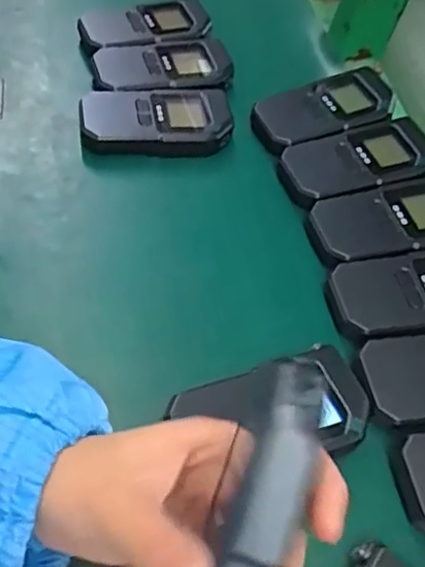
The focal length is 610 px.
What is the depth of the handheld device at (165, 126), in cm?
47.4
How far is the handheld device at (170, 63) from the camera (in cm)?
51.0
